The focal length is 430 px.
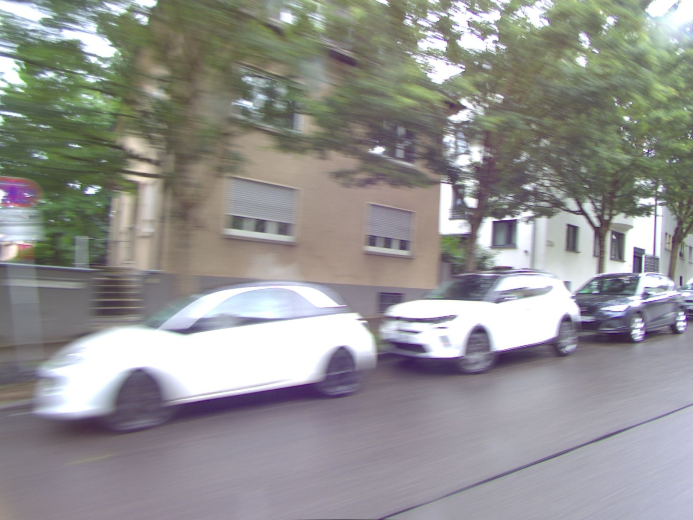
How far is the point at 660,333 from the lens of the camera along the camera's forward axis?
1015 cm

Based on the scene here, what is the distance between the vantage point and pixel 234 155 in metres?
7.45

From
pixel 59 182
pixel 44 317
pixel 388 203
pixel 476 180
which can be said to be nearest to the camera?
pixel 59 182

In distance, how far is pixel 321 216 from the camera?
41.5 feet

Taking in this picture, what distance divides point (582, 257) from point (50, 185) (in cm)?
2145

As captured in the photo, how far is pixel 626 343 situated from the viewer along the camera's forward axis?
9.04 metres

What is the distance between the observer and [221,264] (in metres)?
11.0

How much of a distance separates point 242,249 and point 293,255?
1496 millimetres

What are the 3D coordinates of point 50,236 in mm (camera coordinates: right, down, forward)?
(-12693, -950, 18291)

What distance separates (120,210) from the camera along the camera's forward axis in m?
17.5

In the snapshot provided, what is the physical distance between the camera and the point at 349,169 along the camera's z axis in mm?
10850

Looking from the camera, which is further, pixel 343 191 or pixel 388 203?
pixel 388 203

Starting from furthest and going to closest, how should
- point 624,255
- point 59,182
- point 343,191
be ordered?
point 624,255
point 343,191
point 59,182

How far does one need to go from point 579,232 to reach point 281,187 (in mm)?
15809

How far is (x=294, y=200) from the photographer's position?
12141 mm

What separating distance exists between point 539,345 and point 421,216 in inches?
282

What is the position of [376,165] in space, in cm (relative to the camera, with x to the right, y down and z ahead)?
(59, -180, 846)

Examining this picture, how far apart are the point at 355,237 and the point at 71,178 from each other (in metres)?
7.56

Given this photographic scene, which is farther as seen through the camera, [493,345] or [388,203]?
[388,203]

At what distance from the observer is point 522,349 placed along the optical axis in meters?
8.23

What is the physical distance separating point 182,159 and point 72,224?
13.4m

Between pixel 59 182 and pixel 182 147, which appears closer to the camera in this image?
pixel 182 147

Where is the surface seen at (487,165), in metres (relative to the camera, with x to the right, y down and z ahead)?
(3.49, -2.24, 10.53)
